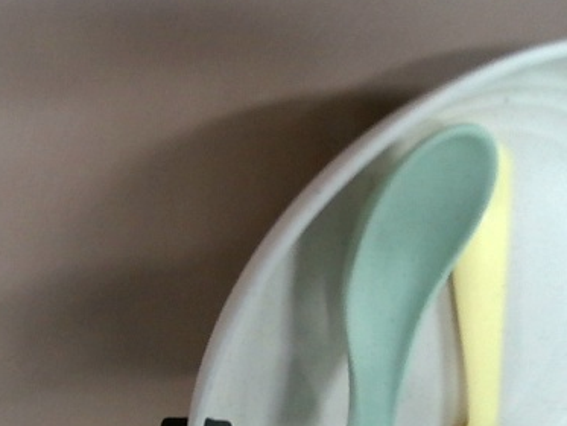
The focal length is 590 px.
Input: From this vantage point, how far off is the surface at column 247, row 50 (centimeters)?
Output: About 17.1 cm from the camera.
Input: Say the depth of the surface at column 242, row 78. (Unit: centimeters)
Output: The depth is 17.3 cm.
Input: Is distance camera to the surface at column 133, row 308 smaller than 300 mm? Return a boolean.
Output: True
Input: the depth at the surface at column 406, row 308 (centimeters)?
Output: Estimated at 16.7 cm.
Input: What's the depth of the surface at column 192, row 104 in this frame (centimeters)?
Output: Somewhere near 17.1 cm.
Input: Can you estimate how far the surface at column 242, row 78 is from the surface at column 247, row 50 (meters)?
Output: My estimate is 0.008 m.
